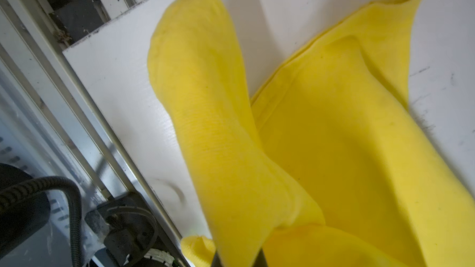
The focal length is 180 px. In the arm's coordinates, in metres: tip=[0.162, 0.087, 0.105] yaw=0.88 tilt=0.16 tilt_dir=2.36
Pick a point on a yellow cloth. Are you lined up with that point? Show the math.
Yellow cloth: at (324, 181)
Where the gripper would land: (236, 162)
Offset right in the image ≈ 0.093 m
Offset up in the image ≈ -0.018 m
Image right, in the arm's axes = (cos(yaw), sin(yaw)) = (cos(0.88), sin(0.88)) = (0.637, 0.771)
Image up, in the arm's axes = (-sin(yaw), cos(yaw)) = (-0.771, 0.637)
Move = offset right × image right + offset up × image up = 0.093 × (0.637, 0.771) + (-0.018) × (-0.771, 0.637) = (0.073, 0.060) m
Target = tip + move = (0.162, 0.087) + (0.073, 0.060) = (0.235, 0.147) m
Distance to move = √(0.073² + 0.060²) = 0.094 m
Lined up (within 0.02 m)? 0.094 ≥ 0.02, so no
